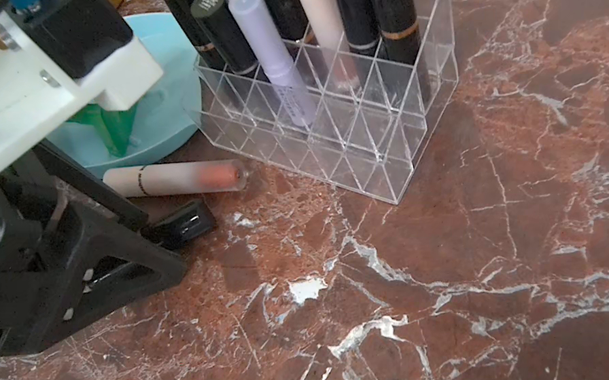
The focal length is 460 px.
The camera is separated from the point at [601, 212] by 21.3cm.
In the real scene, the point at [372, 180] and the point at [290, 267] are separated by 6.7cm, point to point.
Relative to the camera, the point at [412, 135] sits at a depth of 27.3cm.
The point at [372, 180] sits 27.5cm from the camera.
